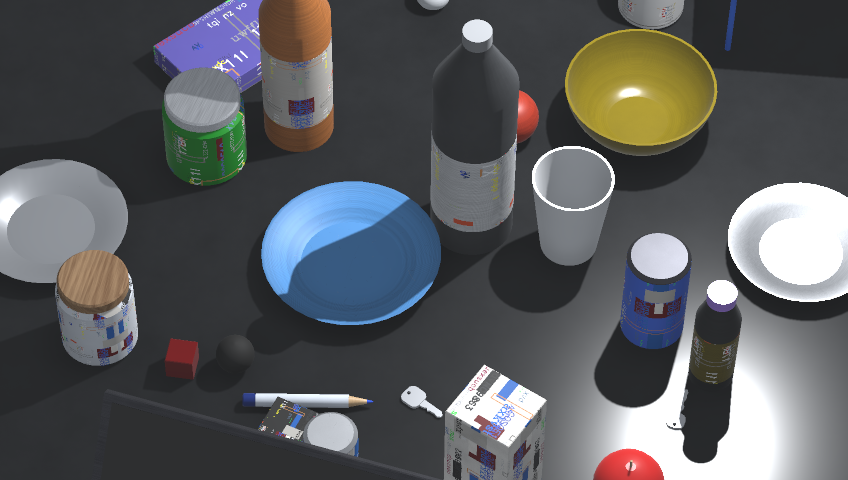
real length of the jar at pixel (96,308) (m)	0.12
distance from camera to the bottle at pixel (474,144) (m)	3.08
viewer distance to the jar at pixel (96,308) (m)	3.06
